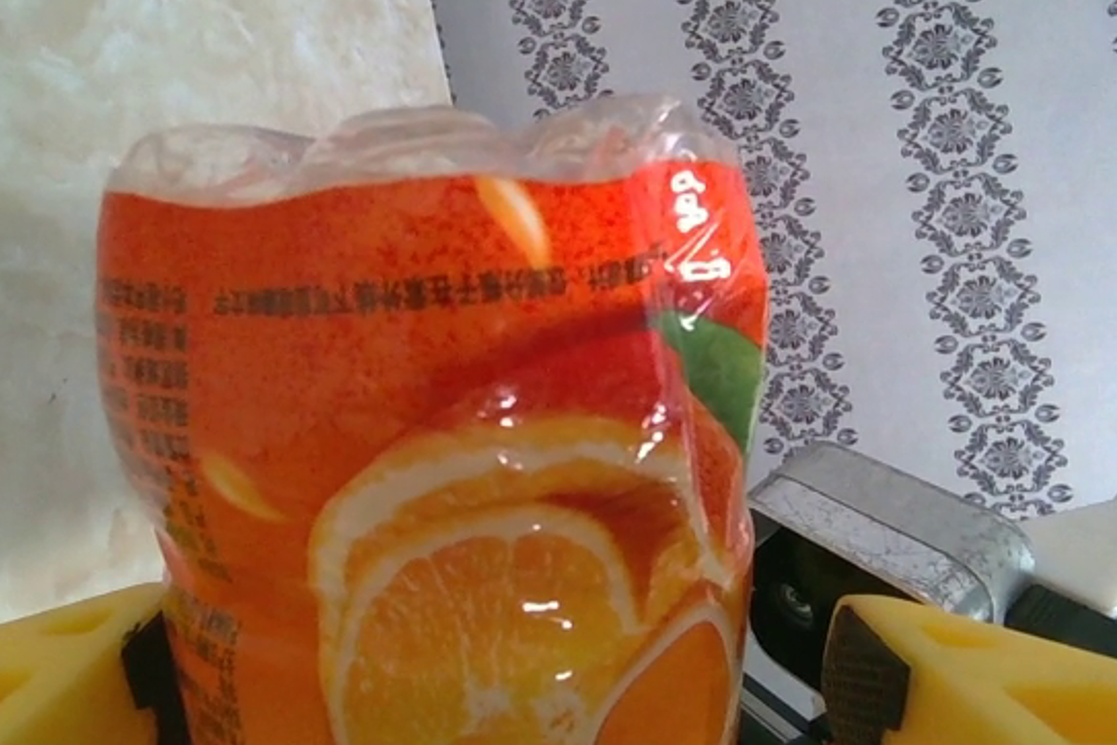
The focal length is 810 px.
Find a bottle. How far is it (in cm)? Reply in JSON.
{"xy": [443, 451], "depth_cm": 6.8}
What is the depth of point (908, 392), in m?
0.600
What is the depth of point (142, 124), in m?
0.326
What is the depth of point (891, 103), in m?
0.578
